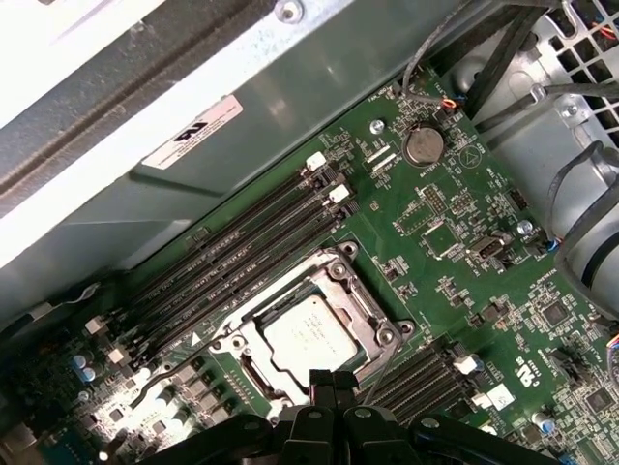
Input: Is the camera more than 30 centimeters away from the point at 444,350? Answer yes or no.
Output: no
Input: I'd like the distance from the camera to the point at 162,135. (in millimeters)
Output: 68 millimeters
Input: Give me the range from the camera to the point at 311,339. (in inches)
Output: 8.4 inches
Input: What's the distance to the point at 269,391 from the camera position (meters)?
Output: 0.219 meters
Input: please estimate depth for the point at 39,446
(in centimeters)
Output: 21.6 centimeters
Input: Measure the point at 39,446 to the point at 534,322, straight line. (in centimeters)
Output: 29.2 centimeters
